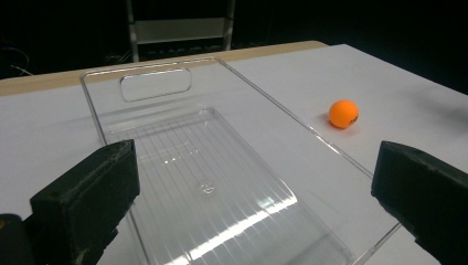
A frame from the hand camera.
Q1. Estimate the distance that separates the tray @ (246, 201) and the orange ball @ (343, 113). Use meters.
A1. approx. 0.199 meters

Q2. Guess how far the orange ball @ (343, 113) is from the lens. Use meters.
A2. approx. 0.339 meters

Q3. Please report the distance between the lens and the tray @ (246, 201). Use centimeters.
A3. approx. 24.0 centimeters

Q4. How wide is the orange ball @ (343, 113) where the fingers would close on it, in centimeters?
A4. approx. 4.2 centimeters

